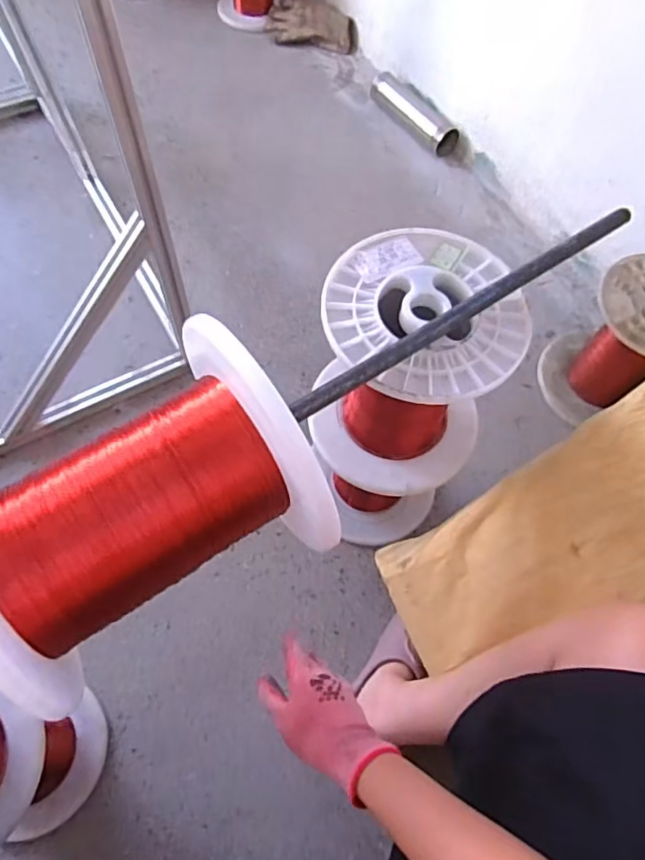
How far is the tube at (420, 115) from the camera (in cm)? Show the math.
Opposite edges: (375, 77), (455, 151)
True size ≈ 24.9 cm
Size in pixels = √((455 - 375)² + (151 - 77)²) = 109 px
Focal length ≈ 580 px
Depth = focal length × true size / size in pixels = 580 × 24.9 / 109 = 132.5 cm
